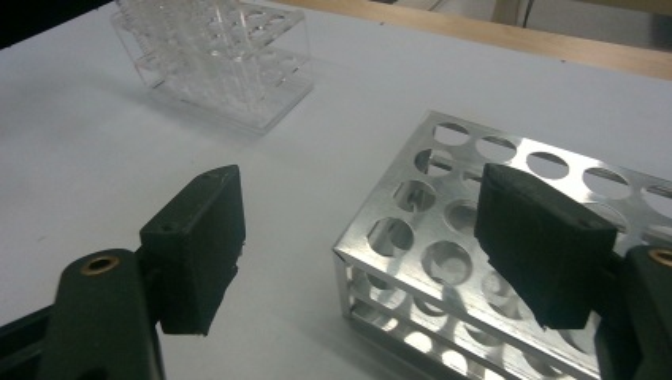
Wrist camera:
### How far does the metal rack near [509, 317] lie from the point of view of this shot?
4.6 in from the camera.

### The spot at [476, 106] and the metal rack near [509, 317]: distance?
It comes to 9.0 in.

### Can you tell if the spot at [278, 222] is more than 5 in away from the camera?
yes

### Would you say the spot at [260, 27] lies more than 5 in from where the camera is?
yes

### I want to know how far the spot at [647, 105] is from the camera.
11.5 in from the camera.

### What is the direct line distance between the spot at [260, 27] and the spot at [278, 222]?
That's roughly 6.2 in.

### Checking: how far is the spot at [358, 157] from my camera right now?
Its depth is about 10.7 in.

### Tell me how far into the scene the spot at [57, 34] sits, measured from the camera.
I'd say 17.9 in.

